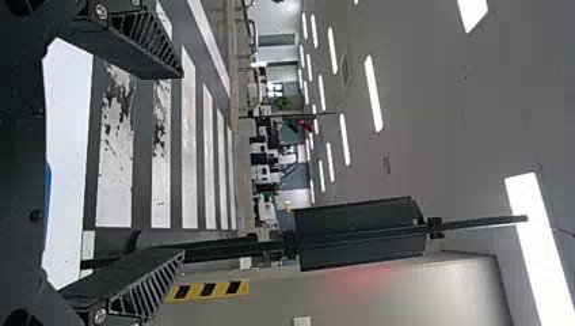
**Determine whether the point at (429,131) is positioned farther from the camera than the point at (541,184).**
yes

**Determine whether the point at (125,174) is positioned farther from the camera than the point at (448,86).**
no

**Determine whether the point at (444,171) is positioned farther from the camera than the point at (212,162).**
no

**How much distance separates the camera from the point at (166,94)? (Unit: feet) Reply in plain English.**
The depth at the point at (166,94) is 9.6 ft.

